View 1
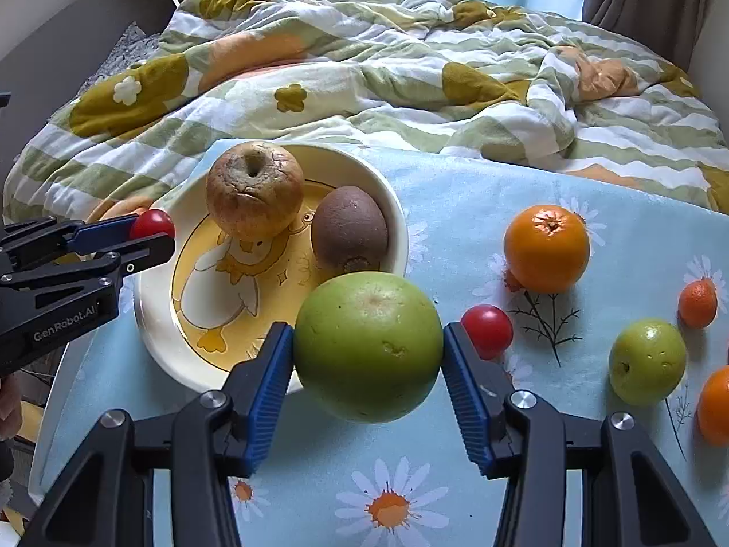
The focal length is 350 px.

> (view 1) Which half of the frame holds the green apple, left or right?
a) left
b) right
b) right
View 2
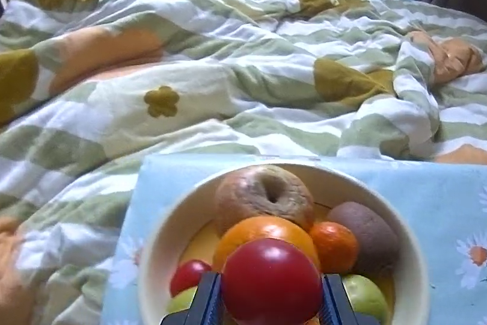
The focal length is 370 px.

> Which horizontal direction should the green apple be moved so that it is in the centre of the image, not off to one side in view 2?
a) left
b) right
a) left
